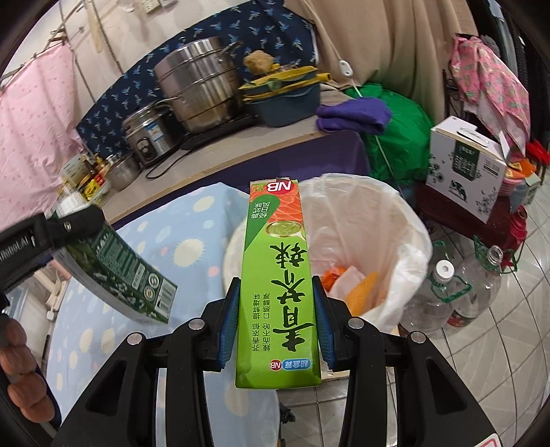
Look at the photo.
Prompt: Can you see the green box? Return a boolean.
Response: True

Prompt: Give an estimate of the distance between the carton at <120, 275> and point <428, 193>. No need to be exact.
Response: 81cm

